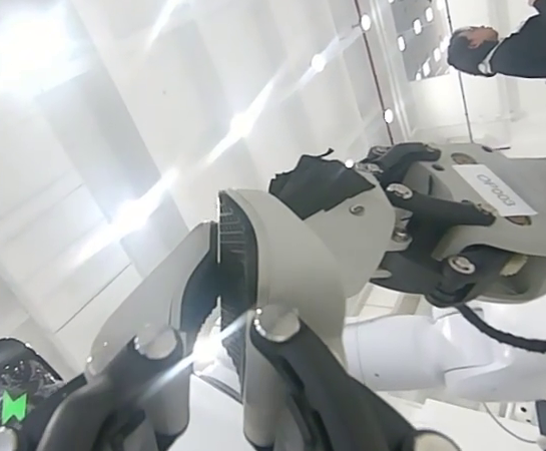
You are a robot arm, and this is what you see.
Is the spot at pixel (x=304, y=74) nearer the camera than the spot at pixel (x=123, y=24), or is it the reverse?
Answer:
The spot at pixel (x=123, y=24)
Where along the depth axis is the spot at pixel (x=240, y=91), counting from the camera? No need to be exact.
Answer:
6.4 m
What margin of depth does the spot at pixel (x=408, y=51) have over the spot at pixel (x=210, y=415)? No need to be exact.
Answer:
7.0 m
Compute the norm of the vector from the spot at pixel (x=436, y=14) to the spot at pixel (x=123, y=24). No need to be exact.
Answer:
4.6 m
Check if the spot at pixel (x=436, y=14) is closer to camera than the spot at pixel (x=100, y=76). Answer yes or no.
Answer:
No
